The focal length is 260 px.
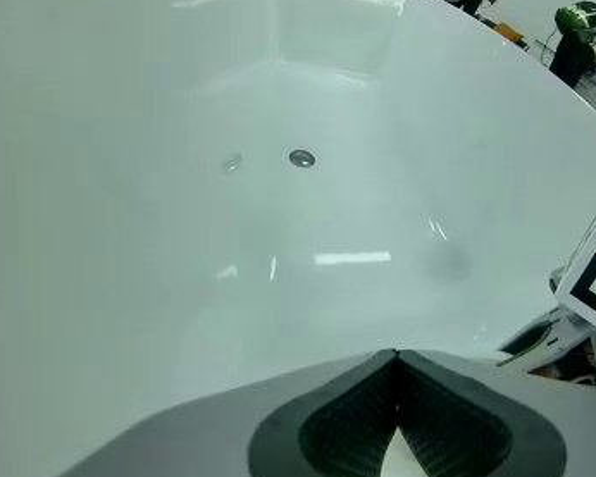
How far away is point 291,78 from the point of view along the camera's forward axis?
0.86 metres

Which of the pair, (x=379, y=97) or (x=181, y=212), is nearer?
(x=181, y=212)

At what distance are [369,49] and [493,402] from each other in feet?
3.83

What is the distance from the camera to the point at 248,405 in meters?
0.07

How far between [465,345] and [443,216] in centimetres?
32.3

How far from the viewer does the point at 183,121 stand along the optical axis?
2.235 ft

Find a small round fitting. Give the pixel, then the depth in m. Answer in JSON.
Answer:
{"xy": [302, 159], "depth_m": 0.656}

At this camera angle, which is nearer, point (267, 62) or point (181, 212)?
point (181, 212)

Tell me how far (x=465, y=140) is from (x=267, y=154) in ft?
1.65

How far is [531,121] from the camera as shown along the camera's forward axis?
1.174 feet

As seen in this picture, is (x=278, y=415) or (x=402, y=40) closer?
(x=278, y=415)

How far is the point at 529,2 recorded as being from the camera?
5.658 ft

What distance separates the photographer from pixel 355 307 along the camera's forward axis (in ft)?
1.50

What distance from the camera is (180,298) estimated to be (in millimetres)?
439

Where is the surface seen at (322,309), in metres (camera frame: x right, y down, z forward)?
(0.039, 0.123, 0.451)

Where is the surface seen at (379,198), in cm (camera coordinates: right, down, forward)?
(19.5, -9.8, 60.9)

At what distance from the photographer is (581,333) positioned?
95mm

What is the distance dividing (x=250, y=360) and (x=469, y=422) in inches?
14.78
